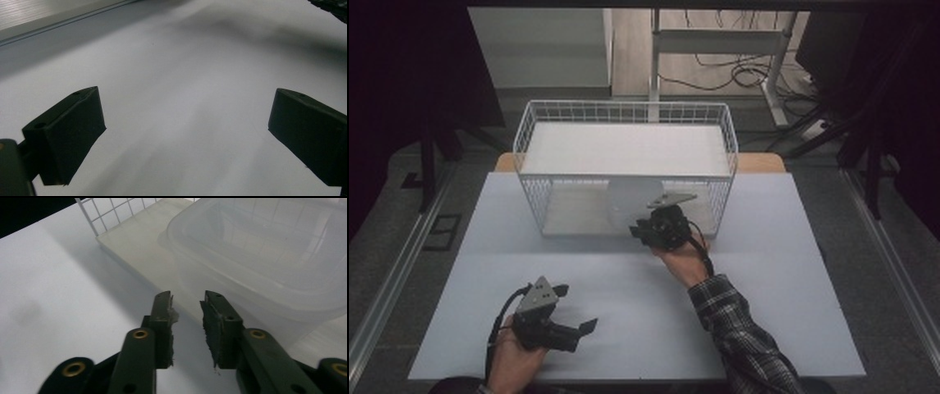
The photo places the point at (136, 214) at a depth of 27.9 centimeters.
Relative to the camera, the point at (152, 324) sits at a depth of 7.9 centimeters.
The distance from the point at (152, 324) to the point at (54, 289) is 20.7 centimeters.
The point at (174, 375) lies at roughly 15.0 centimeters from the camera.
